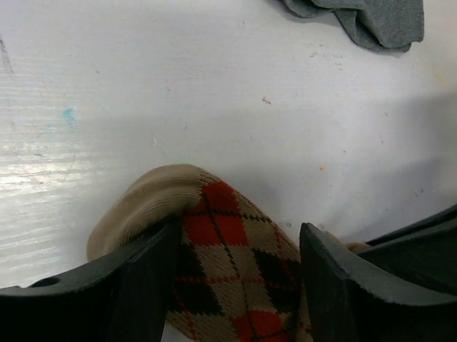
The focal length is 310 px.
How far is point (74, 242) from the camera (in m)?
0.142
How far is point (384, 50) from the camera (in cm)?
22.4
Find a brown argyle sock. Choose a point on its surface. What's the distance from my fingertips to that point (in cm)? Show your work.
Where the fingertips would meet: pixel (239, 228), depth ≈ 14.9 cm
Brown argyle sock: pixel (238, 302), depth ≈ 16.0 cm
Ahead = object depth - fingertip depth = 16.0 - 14.9 = 1.1 cm
Right of the fingertips ≈ -0.1 cm
Down from the fingertips ≈ 4.0 cm
Distance = √(ahead² + right² + down²) = √(1.1² + (-0.1)² + 4.0²) = 4.1 cm
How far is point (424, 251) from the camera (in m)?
0.145
